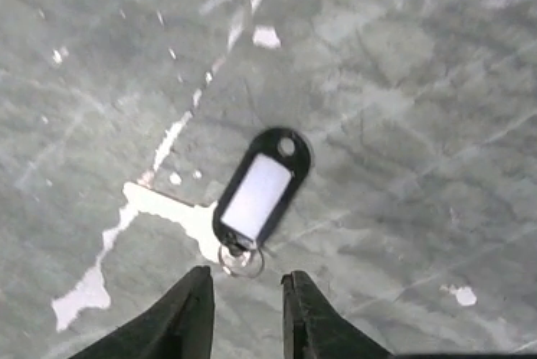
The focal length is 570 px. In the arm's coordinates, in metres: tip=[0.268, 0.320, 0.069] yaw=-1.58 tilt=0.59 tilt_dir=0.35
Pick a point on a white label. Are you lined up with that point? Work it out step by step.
White label: pixel (267, 179)
Where the gripper would land: (297, 208)
Error right in the image ≈ -0.011 m
Error up in the image ≈ 0.011 m
Image right, in the arm's axes = (cos(yaw), sin(yaw)) = (cos(-1.58), sin(-1.58)) = (-0.009, -1.000)
Image up, in the arm's axes = (-sin(yaw), cos(yaw)) = (1.000, -0.009)
Move = error right × image right + error up × image up = -0.011 × (-0.009, -1.000) + 0.011 × (1.000, -0.009) = (0.011, 0.011) m
Goal = tip + move = (0.268, 0.320) + (0.011, 0.011) = (0.279, 0.331) m
Length of the move = √(0.011² + 0.011²) = 0.016 m
Lined up (within 0.02 m)? 0.016 < 0.02, so yes
